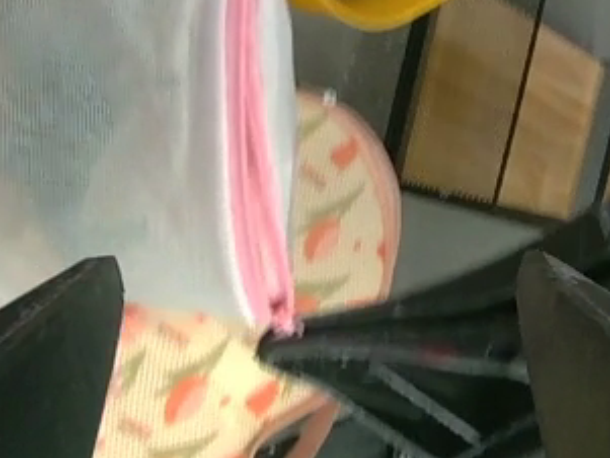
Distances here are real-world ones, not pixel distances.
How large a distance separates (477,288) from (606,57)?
1.931 feet

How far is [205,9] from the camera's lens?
0.20 metres

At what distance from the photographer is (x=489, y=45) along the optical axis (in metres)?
0.59

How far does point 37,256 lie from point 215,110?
0.09 metres

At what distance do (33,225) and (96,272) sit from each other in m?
0.12

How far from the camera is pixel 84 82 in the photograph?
226mm

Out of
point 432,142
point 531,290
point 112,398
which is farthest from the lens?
point 432,142

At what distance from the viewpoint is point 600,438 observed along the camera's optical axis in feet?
0.35

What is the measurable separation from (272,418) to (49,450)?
37.6 centimetres

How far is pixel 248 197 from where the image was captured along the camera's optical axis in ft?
0.72

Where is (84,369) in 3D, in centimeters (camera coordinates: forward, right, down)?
(12.7, -3.5, 2.2)

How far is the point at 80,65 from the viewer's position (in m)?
0.23

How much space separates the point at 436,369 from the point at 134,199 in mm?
112

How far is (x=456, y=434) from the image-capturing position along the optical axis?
277mm

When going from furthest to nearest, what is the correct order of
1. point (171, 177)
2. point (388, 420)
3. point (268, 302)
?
point (388, 420) > point (268, 302) > point (171, 177)

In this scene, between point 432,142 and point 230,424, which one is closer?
point 230,424

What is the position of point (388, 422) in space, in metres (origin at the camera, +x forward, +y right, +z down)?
(0.282, 0.029, 0.067)

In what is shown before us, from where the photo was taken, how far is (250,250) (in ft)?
0.75

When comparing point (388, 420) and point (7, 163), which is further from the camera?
point (388, 420)

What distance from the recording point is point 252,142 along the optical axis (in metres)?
0.22

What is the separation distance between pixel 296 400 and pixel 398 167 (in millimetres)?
173

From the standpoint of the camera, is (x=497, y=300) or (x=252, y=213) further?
(x=497, y=300)

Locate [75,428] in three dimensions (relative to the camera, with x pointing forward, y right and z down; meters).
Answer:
(0.124, -0.035, 0.031)
